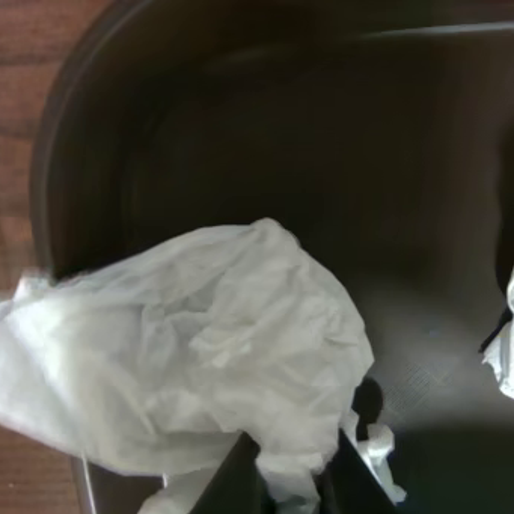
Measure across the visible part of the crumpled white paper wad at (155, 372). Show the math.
Physical size ≈ 4.5 cm
Edge pixels: (141, 473), (175, 236)
Apparent size = √((175 − 141)² + (473 − 236)²) = 239 px
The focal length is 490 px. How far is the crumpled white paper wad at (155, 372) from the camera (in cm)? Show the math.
Depth = focal length × physical size ÷ apparent size = 490 × 4.5 ÷ 239 = 9.2 cm
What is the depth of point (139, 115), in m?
0.101
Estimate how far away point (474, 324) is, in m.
0.106
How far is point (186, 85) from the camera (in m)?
0.100
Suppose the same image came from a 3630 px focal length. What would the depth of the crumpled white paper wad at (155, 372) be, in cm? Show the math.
Depth = focal length × physical size ÷ apparent size = 3630 × 4.5 ÷ 239 = 68.3 cm
